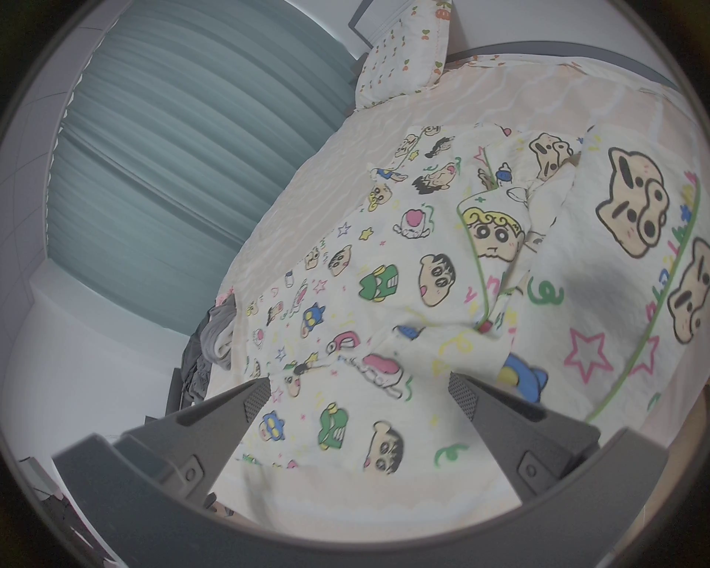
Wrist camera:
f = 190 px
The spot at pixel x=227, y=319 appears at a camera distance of 53 cm.
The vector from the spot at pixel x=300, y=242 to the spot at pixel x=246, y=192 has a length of 127 cm.
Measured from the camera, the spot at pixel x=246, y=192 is 127 cm away.
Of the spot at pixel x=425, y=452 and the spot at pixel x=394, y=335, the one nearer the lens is the spot at pixel x=425, y=452.
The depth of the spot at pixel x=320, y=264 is 31 cm.
